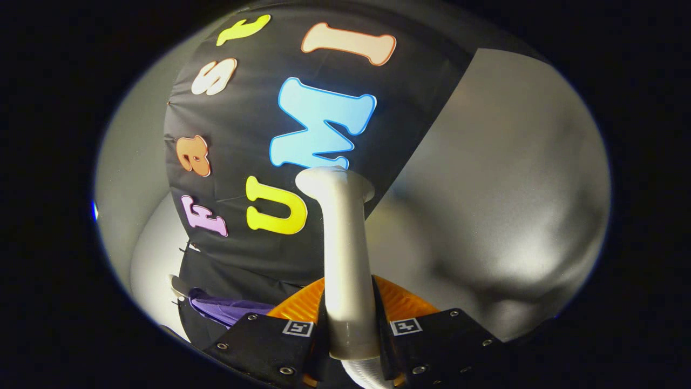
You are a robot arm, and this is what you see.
Q: Looking at this photo, what's the depth of point (402, 297)?
A) 0.138 meters
B) 0.094 meters
C) 0.201 meters
A: B
Q: What is the distance between the camera and the grey wall at pixel (502, 216)?
A) 0.121 meters
B) 0.068 meters
A: A
Q: Please report the distance between the lens and point (418, 119).
A) 0.872 meters
B) 0.279 meters
C) 0.494 meters
D) 0.158 meters
A: C
Q: Tell me the distance from the viewpoint to point (251, 295).
A) 0.899 meters
B) 0.468 meters
C) 0.244 meters
A: A
